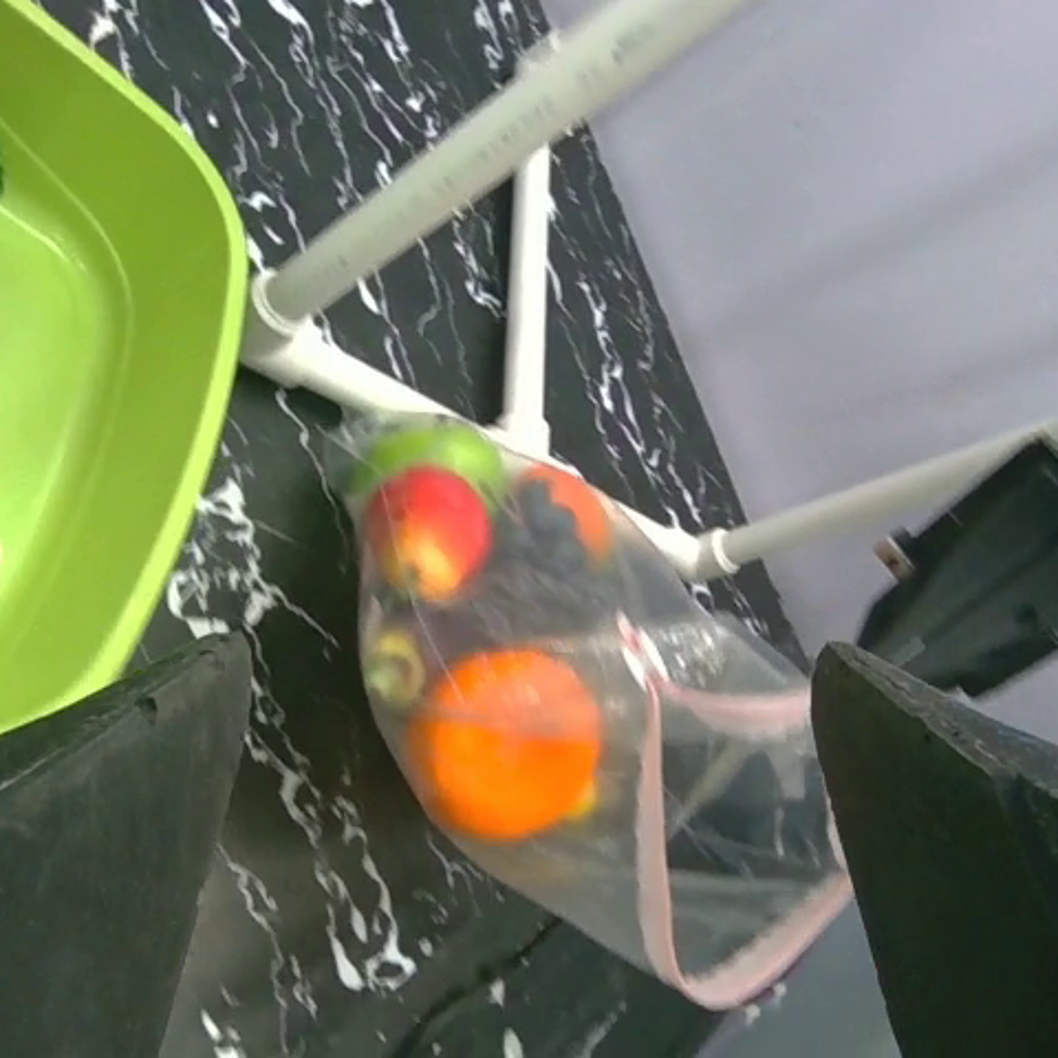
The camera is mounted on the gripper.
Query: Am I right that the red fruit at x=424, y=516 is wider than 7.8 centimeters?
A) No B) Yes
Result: A
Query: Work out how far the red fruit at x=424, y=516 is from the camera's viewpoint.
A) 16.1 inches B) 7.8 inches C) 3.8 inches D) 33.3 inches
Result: A
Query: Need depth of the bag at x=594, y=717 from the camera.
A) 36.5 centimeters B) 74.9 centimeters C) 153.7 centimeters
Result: A
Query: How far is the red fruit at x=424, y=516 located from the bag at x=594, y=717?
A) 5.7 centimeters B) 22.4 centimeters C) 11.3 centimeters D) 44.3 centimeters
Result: C
